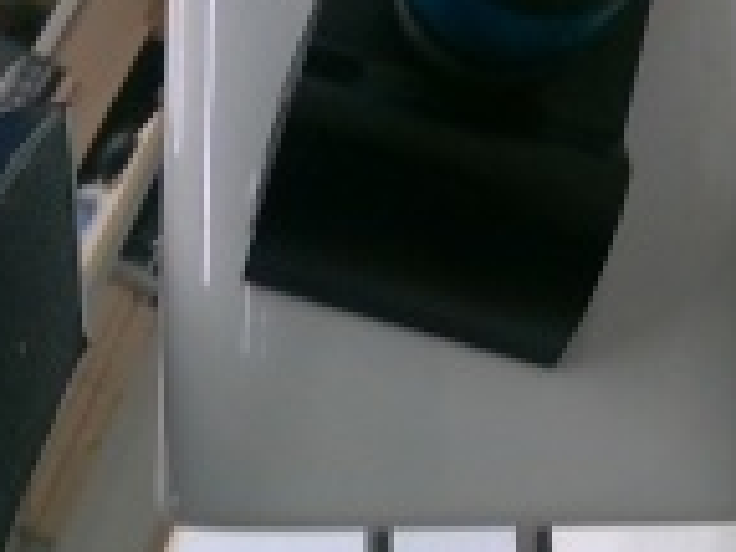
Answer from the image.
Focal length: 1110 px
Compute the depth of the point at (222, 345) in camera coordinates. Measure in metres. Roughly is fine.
It's about 0.11 metres away.
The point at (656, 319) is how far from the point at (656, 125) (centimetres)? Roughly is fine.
I'd say 2 centimetres.
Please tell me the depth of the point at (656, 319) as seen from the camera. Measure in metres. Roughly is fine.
Approximately 0.11 metres.
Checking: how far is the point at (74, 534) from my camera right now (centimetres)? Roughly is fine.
About 194 centimetres from the camera.
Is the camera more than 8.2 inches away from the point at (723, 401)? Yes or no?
no
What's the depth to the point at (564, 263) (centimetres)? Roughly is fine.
10 centimetres or so.
